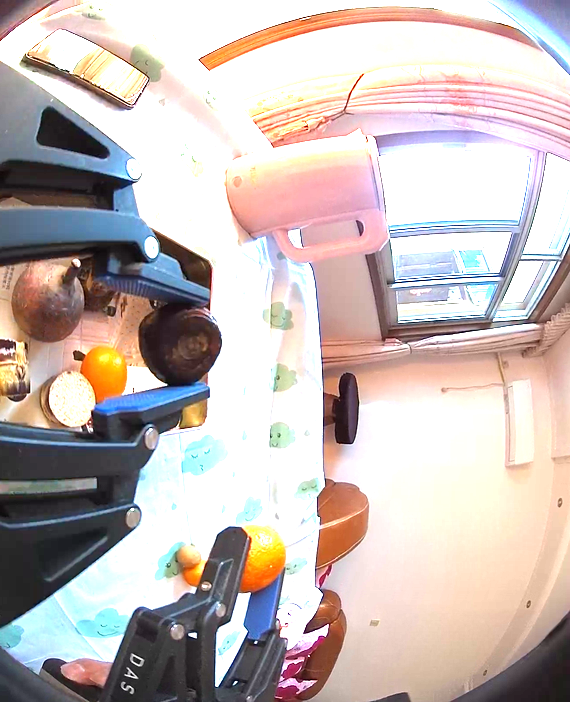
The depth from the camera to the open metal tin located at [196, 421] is 21.4 centimeters.
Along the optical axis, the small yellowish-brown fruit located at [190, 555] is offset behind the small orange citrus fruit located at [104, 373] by 5.3 centimeters.
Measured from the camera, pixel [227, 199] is 33.8 centimeters away.
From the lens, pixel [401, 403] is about 227.6 centimeters away.
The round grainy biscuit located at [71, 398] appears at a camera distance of 12.3 centimeters.
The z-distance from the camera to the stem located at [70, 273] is 10.9 centimeters.
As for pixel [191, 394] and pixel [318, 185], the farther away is pixel [318, 185].
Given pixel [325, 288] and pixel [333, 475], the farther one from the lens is pixel [333, 475].
